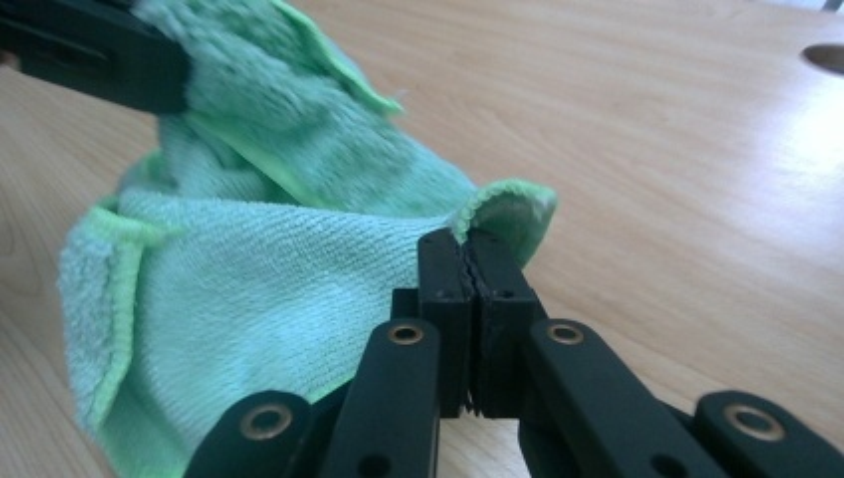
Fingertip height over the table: 6.2 centimetres.
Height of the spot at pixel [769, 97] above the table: 0.0 centimetres.
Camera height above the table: 15.0 centimetres.
